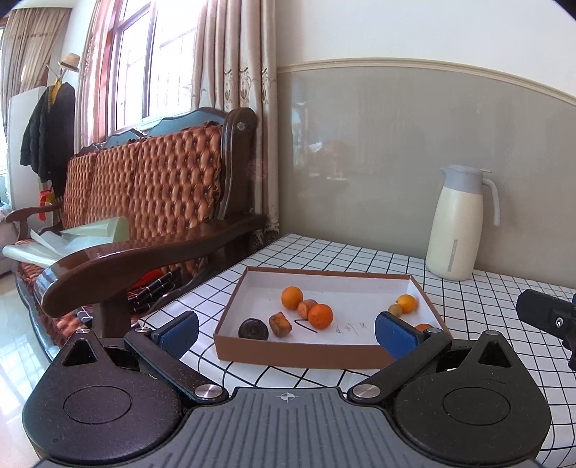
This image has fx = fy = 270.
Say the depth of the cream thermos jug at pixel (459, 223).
52.4 centimetres

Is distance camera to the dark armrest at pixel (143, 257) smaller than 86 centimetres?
yes

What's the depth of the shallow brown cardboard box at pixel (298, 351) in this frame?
32.5 centimetres

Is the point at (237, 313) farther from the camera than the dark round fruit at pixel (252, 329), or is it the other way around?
the point at (237, 313)

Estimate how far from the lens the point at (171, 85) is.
115.0 centimetres

